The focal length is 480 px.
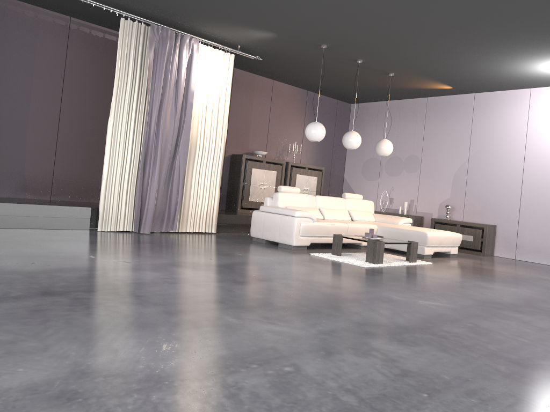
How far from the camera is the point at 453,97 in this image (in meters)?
9.36

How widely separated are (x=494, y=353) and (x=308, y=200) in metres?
4.90

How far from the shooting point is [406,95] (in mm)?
9779

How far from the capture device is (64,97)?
6.97 m

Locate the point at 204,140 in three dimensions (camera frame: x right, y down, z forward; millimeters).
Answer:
(-1071, -646, 7272)

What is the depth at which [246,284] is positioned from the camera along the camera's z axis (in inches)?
149

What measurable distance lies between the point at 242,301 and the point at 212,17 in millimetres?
4435

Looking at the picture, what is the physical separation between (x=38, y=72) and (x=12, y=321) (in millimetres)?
5344

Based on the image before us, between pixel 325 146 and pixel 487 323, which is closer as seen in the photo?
pixel 487 323

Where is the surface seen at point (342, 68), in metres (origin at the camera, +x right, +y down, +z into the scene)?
(1.18, -1.98, 8.25)

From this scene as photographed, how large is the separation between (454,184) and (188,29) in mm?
5706

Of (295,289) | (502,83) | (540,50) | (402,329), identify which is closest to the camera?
(402,329)

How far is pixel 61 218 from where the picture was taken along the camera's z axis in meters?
6.07

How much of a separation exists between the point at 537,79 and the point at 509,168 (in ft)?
5.24

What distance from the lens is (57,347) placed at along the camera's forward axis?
2038 mm

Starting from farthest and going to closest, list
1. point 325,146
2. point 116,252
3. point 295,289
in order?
point 325,146
point 116,252
point 295,289

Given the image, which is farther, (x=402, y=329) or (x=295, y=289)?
(x=295, y=289)

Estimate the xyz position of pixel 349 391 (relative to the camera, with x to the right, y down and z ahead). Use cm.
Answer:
(30, 83, 189)

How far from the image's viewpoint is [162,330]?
2.42 m

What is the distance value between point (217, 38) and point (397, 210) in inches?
208

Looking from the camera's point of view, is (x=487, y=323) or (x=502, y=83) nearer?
(x=487, y=323)

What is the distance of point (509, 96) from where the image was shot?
855 cm

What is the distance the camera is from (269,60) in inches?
323
